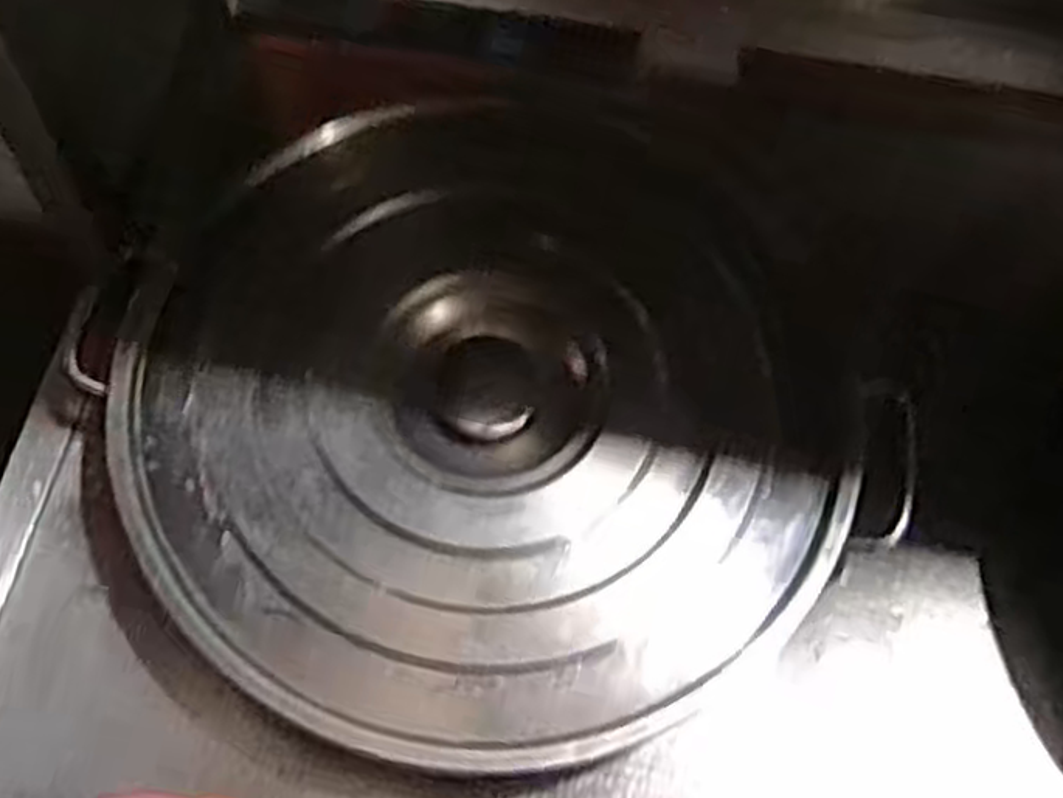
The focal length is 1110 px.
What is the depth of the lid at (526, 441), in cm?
63.2
